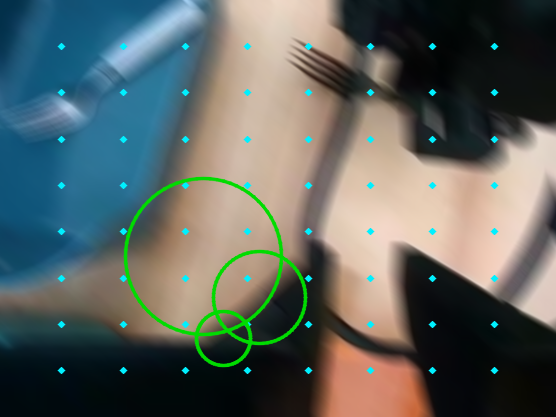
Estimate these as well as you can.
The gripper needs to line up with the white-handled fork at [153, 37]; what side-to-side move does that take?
6.3 inches to the left

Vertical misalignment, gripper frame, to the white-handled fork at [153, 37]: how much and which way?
2.8 inches up

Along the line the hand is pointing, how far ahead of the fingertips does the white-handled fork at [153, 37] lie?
9.9 inches

